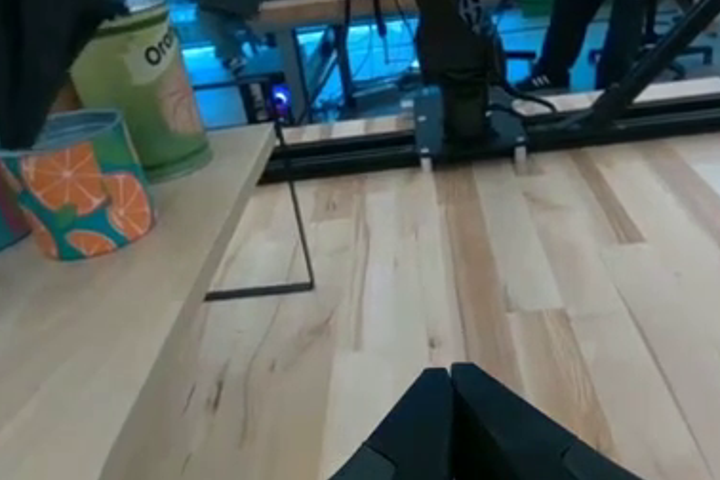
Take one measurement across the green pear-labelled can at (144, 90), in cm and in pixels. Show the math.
Actual span ≈ 6.0 cm
Edges: (89, 107), (187, 78)
Span in pixels = √((187 - 89)² + (107 - 78)²) = 102 px
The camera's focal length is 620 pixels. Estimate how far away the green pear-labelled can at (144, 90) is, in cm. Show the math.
Distance from the camera = focal length · actual span / span in pixels = 620 · 6.0 / 102 = 36.5 cm
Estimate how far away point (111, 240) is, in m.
0.314
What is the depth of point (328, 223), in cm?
63.5
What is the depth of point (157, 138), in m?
0.375
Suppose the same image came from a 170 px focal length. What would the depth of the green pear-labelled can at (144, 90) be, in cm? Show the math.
Distance from the camera = focal length · actual span / span in pixels = 170 · 6.0 / 102 = 10.0 cm
